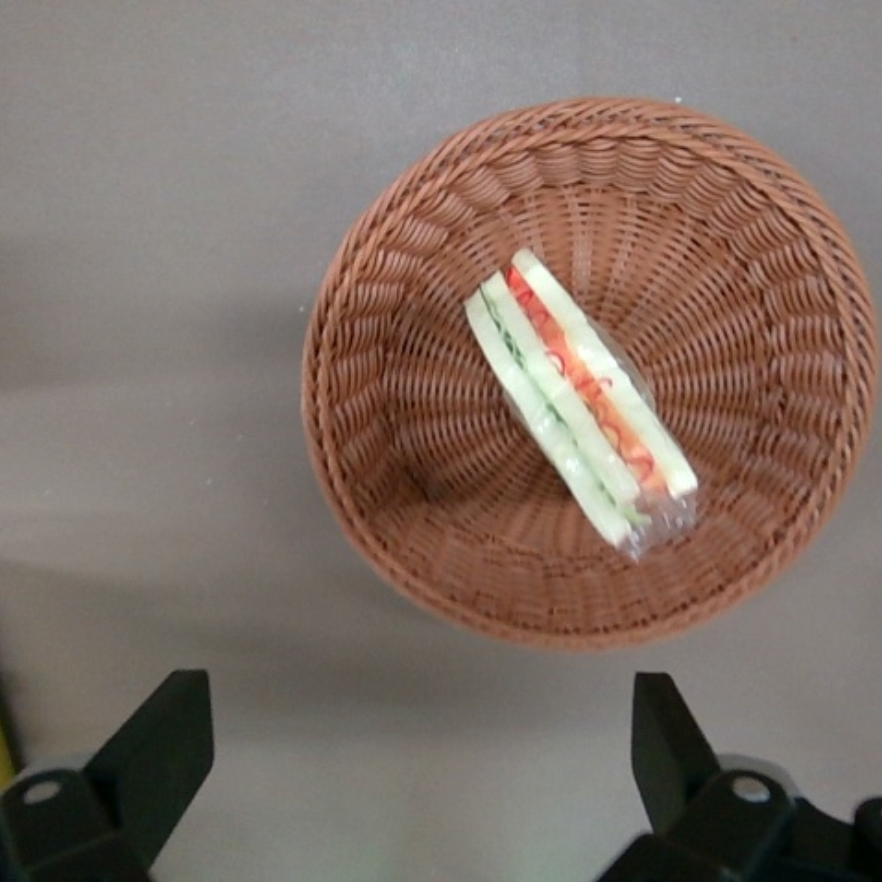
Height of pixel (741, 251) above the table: 17 mm.
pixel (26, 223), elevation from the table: 0 mm.
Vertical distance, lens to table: 407 mm.
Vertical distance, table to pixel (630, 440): 113 mm.
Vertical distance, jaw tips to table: 272 mm.
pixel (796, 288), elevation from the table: 38 mm.
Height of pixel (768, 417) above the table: 19 mm.
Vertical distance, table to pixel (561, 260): 19 mm.
